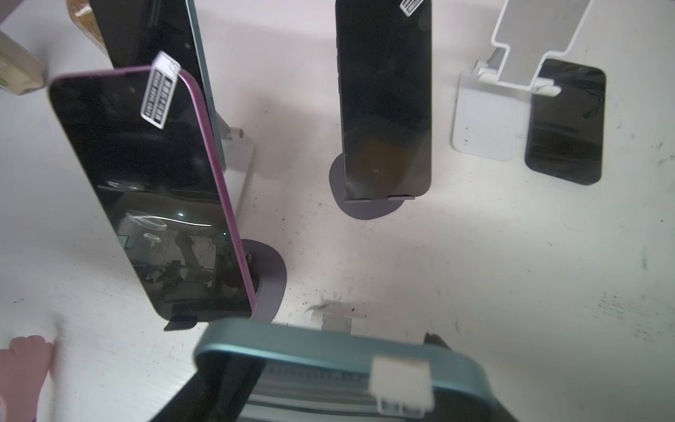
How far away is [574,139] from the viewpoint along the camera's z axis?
26.7 centimetres

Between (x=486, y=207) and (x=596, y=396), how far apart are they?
0.165 m

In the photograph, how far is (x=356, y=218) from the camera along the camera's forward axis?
25.4 cm

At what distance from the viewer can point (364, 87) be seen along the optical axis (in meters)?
0.184

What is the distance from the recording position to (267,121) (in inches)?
11.59

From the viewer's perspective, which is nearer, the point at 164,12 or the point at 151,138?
the point at 151,138

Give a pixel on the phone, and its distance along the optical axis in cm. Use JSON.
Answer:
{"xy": [308, 348], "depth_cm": 5.4}

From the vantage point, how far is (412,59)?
0.597 feet

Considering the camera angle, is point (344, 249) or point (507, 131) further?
point (507, 131)

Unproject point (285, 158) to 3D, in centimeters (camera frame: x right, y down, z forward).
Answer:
(-6.0, -5.6, 27.8)

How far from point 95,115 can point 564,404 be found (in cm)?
36.6

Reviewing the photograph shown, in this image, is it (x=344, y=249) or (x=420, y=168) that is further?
(x=344, y=249)

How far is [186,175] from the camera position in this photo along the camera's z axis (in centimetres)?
12.3

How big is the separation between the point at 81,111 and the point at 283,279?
0.583ft

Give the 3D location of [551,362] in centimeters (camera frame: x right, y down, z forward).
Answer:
(18.2, 12.1, 21.0)

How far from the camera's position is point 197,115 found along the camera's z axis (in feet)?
0.363

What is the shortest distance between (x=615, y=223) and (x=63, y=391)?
539 mm

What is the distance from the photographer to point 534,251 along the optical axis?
0.239 meters
